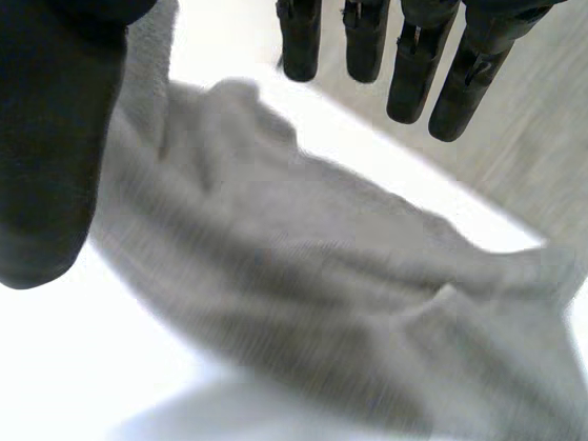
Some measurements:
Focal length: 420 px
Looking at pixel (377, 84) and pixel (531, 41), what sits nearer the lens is pixel (531, 41).
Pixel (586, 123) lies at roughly 598 millimetres from the camera.
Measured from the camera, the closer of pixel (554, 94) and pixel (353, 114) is pixel (554, 94).
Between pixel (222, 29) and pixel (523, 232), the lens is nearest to pixel (523, 232).
